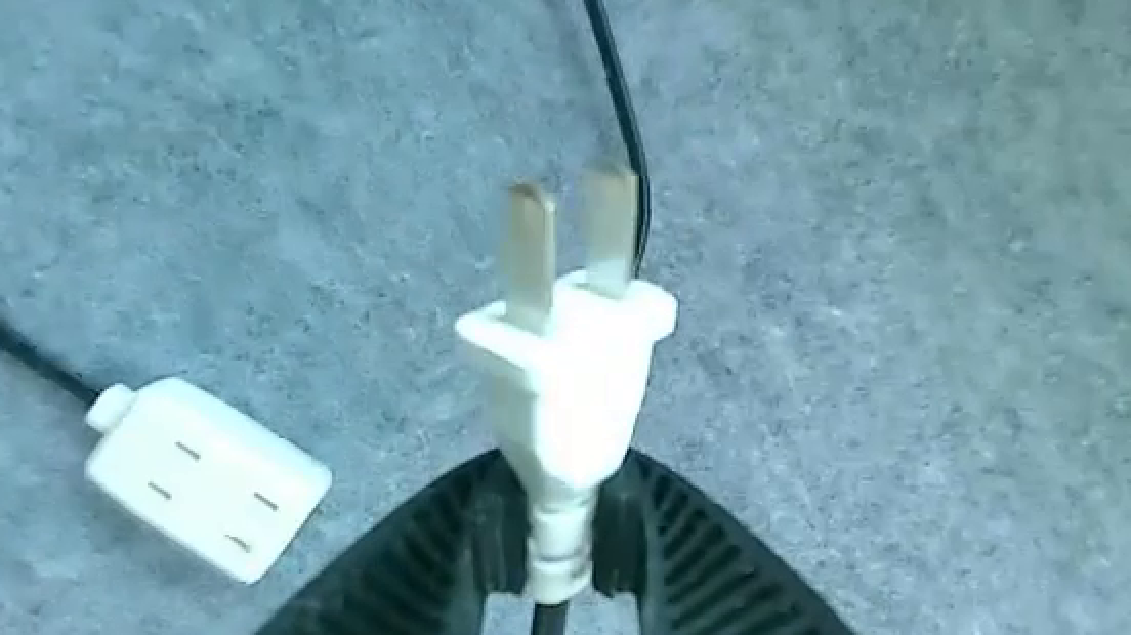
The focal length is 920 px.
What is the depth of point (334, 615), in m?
0.092
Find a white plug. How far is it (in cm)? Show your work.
Pixel: (181, 459)
Opposite edges: (94, 405), (295, 532)
Size in pixels = √((295 - 94)² + (532 - 405)²) = 238 px
Physical size ≈ 5.6 cm
Depth = focal length × physical size / size in pixels = 920 × 5.6 / 238 = 21.6 cm
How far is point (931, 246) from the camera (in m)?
0.250
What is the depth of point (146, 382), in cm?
23.4
